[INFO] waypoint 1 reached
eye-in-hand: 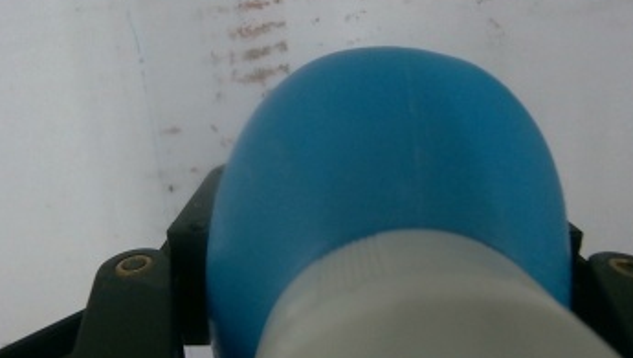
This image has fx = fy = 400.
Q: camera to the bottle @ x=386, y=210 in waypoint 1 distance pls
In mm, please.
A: 76 millimetres
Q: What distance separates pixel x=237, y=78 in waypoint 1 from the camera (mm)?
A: 211 millimetres
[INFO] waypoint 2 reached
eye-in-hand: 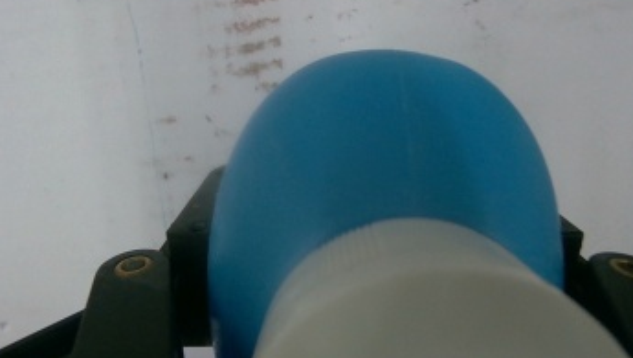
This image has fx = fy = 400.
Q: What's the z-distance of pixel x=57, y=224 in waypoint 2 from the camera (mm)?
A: 240 millimetres
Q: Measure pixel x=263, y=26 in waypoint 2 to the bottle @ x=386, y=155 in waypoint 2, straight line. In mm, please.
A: 161 millimetres
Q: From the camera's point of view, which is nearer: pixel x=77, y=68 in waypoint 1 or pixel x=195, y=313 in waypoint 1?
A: pixel x=195, y=313 in waypoint 1
